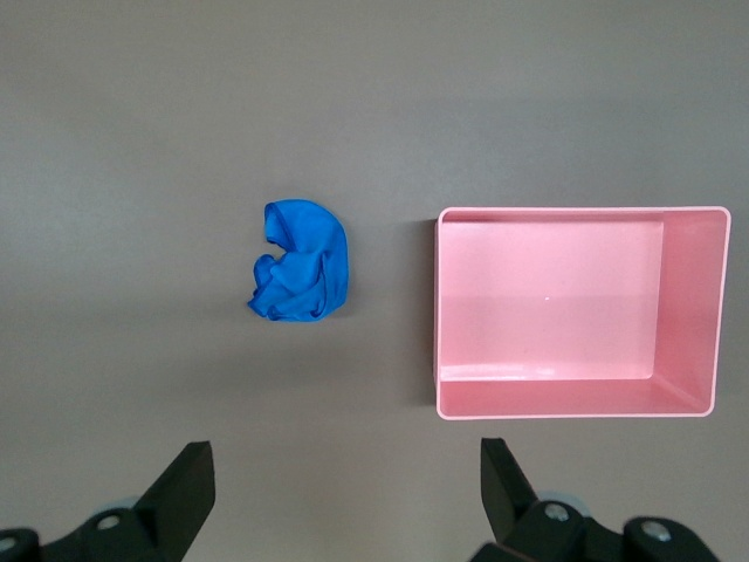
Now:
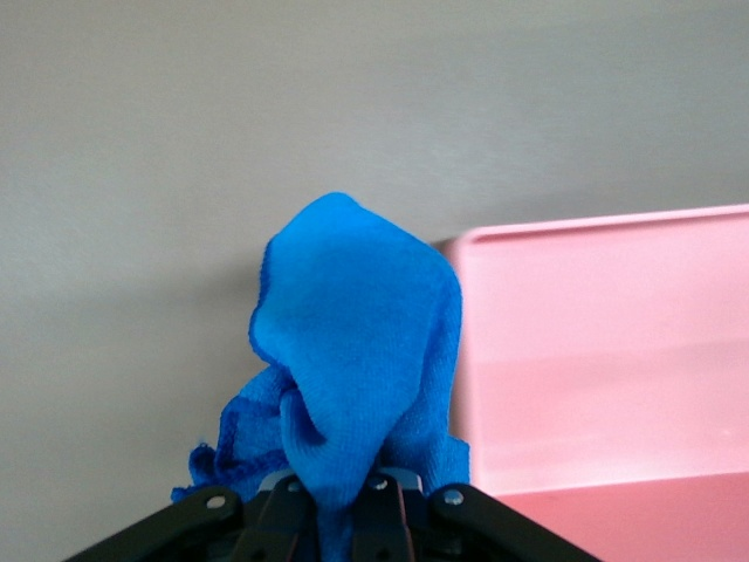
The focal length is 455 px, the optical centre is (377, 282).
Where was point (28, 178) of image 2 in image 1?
[194, 156]
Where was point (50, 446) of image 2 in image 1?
[182, 320]
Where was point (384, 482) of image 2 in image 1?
on the gripper
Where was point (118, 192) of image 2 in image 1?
[245, 170]
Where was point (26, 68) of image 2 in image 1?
[204, 94]
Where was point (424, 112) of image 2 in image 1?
[429, 142]
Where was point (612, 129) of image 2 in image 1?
[538, 162]
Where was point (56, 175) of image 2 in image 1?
[211, 156]
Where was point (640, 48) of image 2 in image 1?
[558, 118]
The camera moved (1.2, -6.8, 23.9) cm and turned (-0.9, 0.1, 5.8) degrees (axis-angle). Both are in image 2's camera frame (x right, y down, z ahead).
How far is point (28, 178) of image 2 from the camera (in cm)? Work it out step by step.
In image 1: (194, 156)
Lens distortion: small
With the camera's turn undone = (194, 156) rotated by (0.9, -0.1, -5.8) degrees = (180, 168)
Parallax in x = 180 − 28 = 152 px
Pixels from centre = 180 − 377 = -197 px
Depth = (focal length × move right − pixels from centre × move ahead) / parallax = (455 × 1.2 − (-197) × 23.9) / 152 = (546 − (-4708.3)) / 152 = 5254.3 / 152 = 34.6 cm
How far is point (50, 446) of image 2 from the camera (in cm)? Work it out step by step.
In image 1: (182, 320)
Lens distortion: small
With the camera's turn undone = (182, 320) rotated by (0.9, -0.1, -5.8) degrees = (186, 332)
Parallax in x = 186 − 50 = 136 px
Pixels from centre = 186 − 377 = -191 px
Depth = (focal length × move right − pixels from centre × move ahead) / parallax = (455 × 1.2 − (-191) × 23.9) / 136 = (546 − (-4564.9)) / 136 = 5110.9 / 136 = 37.6 cm
